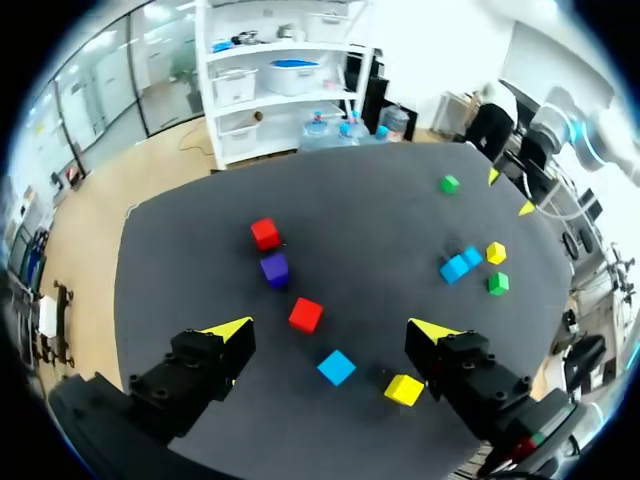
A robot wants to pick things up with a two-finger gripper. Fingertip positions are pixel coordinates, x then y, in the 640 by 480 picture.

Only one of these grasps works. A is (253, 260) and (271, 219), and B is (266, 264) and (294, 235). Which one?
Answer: A

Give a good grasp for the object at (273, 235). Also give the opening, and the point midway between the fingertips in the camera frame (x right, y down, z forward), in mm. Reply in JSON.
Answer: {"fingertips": [[249, 245], [281, 231]], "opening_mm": 52, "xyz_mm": [-93, -8, 300]}

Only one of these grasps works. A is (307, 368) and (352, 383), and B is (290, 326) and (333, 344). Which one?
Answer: A

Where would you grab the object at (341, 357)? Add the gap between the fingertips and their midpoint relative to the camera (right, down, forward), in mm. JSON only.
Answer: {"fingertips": [[318, 382], [349, 353]], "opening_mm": 52, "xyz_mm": [5, 142, 212]}

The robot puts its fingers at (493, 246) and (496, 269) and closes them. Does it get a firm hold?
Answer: Yes

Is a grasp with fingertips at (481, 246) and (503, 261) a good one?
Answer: Yes

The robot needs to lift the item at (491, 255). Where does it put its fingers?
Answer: [[483, 251], [503, 263]]

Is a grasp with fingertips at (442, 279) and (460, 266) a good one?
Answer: Yes

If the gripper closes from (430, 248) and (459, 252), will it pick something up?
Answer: No

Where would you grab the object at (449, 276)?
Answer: [[442, 259], [459, 286]]

